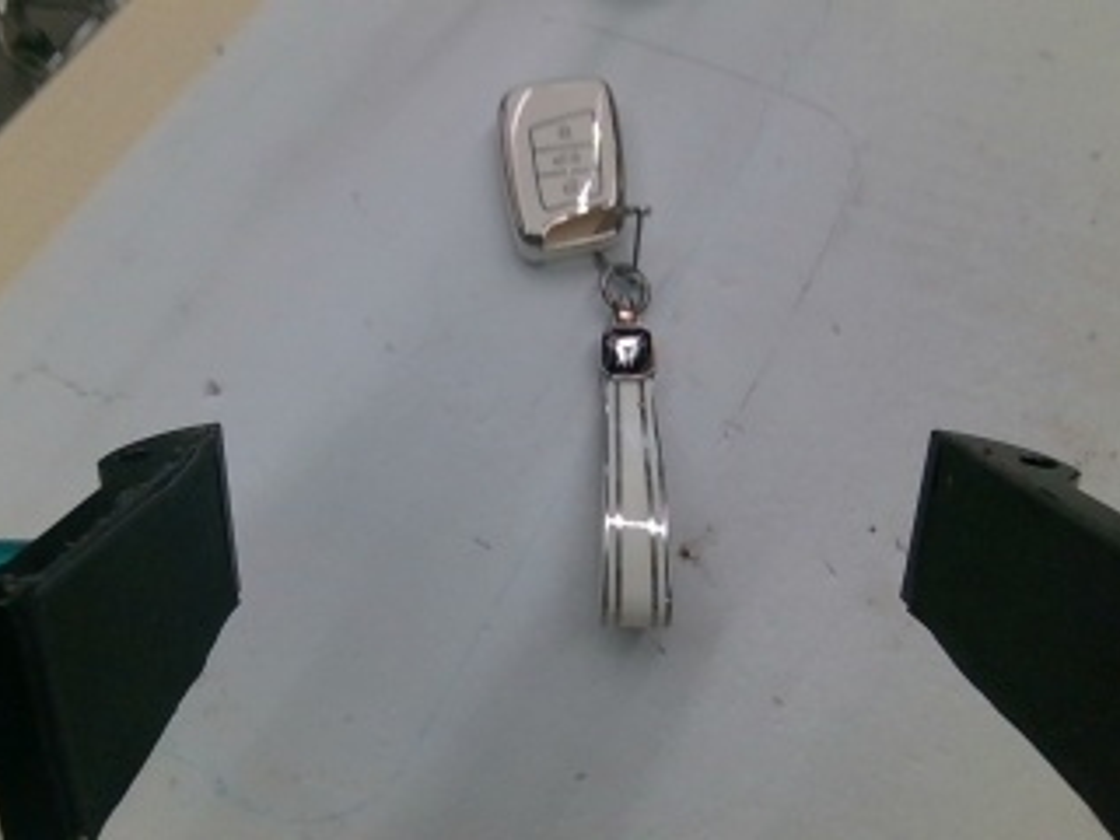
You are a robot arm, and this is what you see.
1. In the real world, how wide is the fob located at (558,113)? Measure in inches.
1.5
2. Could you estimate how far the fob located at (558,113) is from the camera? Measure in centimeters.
25.8
